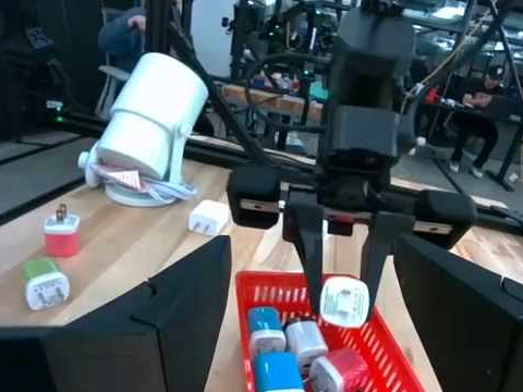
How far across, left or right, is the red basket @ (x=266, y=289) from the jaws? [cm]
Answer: For the fingers to line up with the red basket, the hand should shift 3.0 cm to the left.
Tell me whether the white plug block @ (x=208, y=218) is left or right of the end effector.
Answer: To center on the white plug block @ (x=208, y=218), the arm must translate left.
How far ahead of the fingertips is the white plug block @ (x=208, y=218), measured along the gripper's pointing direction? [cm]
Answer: The fingertips would come level with the white plug block @ (x=208, y=218) after a forward move of 30.9 cm.
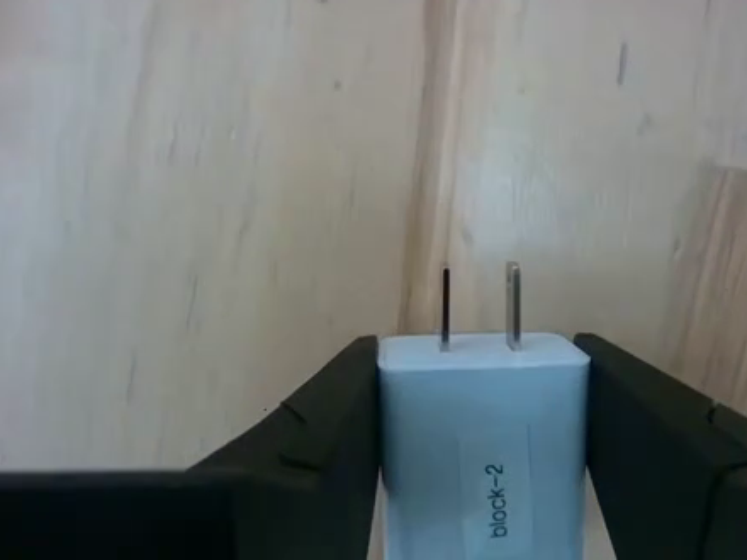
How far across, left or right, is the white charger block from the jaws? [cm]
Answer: For the fingers to line up with the white charger block, the hand should shift 0.2 cm to the left.
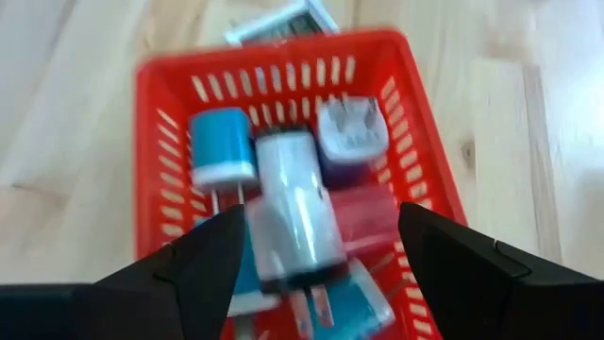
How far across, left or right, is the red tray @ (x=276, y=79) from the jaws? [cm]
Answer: For the fingers to line up with the red tray, the hand should shift 2.2 cm to the left.
